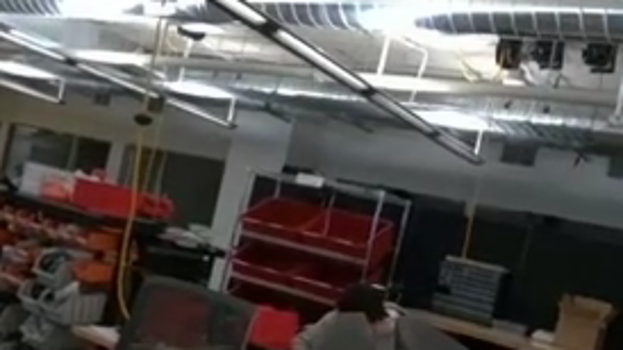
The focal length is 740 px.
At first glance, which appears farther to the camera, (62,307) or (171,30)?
(171,30)

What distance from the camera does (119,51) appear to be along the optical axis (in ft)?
18.371

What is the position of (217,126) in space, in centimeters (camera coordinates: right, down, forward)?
(-69.9, -35.5, 553.1)

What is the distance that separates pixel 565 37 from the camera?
4.185 metres

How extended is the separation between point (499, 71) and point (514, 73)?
109mm

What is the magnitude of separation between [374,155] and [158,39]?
174.9cm

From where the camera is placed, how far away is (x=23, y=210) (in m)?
3.376

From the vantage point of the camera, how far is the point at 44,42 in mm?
5581

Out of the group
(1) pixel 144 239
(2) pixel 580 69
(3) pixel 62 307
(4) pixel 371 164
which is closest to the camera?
(3) pixel 62 307

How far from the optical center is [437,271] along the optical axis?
513.8 centimetres

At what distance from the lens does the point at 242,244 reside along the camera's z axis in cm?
541.2

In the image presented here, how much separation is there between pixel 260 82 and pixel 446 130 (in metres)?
1.418

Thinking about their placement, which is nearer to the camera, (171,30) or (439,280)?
(439,280)

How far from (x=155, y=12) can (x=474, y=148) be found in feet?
8.012

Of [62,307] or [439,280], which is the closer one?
[62,307]

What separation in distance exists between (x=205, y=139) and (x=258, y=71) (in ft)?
2.106

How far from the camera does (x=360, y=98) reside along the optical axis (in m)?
5.458

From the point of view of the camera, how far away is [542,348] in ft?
14.754

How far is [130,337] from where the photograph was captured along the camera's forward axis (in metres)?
2.515

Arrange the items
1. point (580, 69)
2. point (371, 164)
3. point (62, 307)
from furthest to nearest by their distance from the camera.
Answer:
point (371, 164), point (580, 69), point (62, 307)

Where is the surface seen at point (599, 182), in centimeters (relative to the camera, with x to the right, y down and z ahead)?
(197.4, 5.9, 503.1)

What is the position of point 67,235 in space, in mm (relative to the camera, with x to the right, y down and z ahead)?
(-1064, 266, 3206)

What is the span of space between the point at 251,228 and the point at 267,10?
1.567 metres
